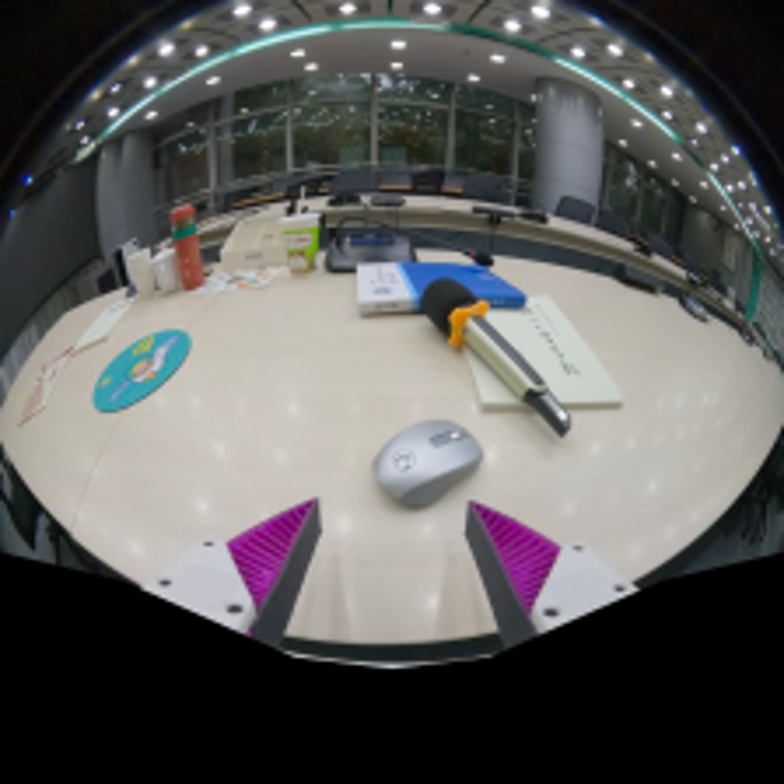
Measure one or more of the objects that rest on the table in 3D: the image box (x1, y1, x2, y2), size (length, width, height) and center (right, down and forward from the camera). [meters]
1. silver computer mouse: [374, 420, 483, 508], [0.088, 0.058, 0.033], [0.031, 0.061, 0.251] m

